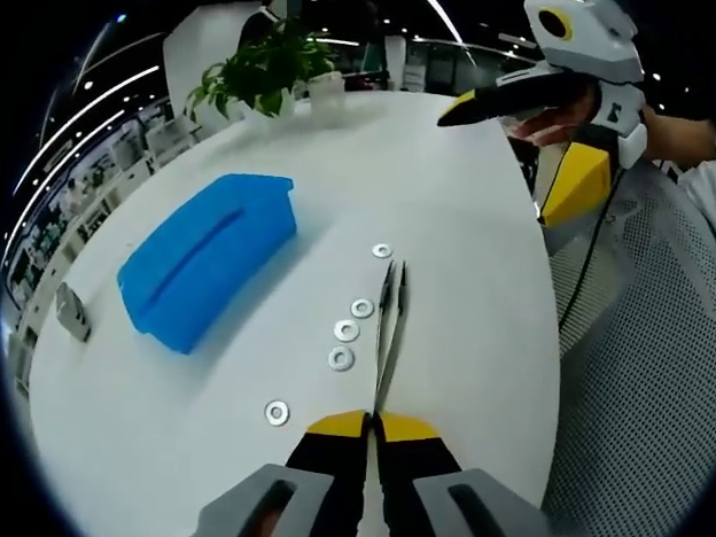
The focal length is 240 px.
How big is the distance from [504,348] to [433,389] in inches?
2.25

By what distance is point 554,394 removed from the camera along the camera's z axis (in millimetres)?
102

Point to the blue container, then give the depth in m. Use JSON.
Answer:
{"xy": [207, 271], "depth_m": 0.149}

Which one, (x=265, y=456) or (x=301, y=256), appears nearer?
(x=265, y=456)

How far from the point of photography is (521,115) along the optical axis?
5.37 inches

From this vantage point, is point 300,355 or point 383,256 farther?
point 383,256

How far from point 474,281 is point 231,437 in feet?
0.667

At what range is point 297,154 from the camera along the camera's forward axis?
39.1cm

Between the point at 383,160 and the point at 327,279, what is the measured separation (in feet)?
0.779

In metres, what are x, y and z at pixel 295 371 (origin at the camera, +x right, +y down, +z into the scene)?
(-0.039, 0.062, 0.136)

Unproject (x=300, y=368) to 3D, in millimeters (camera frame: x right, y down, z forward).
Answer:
(-37, 61, 137)

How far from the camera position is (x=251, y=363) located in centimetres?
14.1

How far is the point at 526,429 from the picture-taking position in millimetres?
92

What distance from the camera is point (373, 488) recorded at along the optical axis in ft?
0.280

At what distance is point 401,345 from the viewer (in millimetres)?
142

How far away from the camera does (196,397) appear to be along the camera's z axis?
0.406 ft

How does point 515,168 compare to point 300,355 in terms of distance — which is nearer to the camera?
point 300,355

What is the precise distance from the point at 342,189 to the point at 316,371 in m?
0.211
